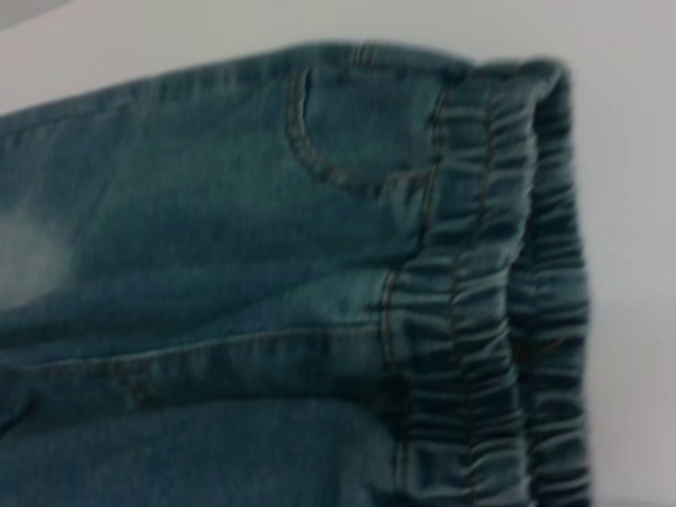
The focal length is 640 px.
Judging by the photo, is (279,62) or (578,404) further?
(279,62)

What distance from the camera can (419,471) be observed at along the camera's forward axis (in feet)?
0.823

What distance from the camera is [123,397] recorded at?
314mm

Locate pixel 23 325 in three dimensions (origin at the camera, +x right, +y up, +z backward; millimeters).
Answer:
(-175, -39, -353)

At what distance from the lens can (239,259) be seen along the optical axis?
30.7 centimetres

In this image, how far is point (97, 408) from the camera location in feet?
1.055

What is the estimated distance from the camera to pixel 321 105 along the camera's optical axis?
0.320 metres

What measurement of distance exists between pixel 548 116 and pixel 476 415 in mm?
125

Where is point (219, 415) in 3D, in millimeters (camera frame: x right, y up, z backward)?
(-58, -74, -294)

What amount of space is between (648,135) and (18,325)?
1.068ft

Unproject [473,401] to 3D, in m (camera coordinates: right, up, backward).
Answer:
(0.050, -0.057, -0.249)

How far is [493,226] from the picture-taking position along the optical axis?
256mm

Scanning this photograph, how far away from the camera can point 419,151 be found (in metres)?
0.283

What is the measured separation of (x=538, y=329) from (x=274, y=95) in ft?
0.593

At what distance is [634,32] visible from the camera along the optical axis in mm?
270

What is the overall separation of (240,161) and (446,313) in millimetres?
142

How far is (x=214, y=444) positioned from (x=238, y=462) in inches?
0.62

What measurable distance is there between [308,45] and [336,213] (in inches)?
4.09

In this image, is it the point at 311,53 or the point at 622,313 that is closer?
the point at 622,313

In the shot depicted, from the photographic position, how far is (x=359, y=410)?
0.884 ft
